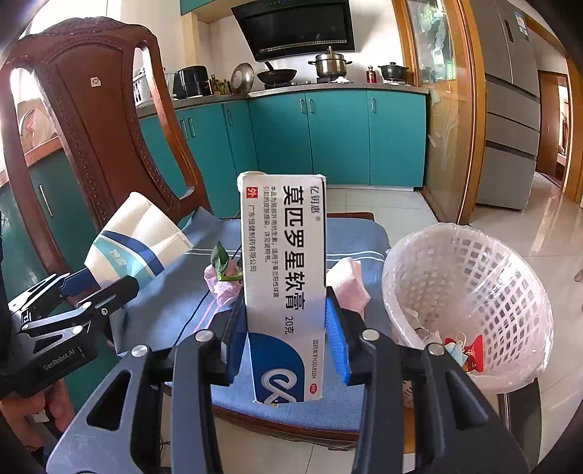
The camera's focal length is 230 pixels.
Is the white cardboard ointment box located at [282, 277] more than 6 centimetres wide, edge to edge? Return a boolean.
False
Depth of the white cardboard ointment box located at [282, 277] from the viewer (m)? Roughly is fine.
0.11 metres
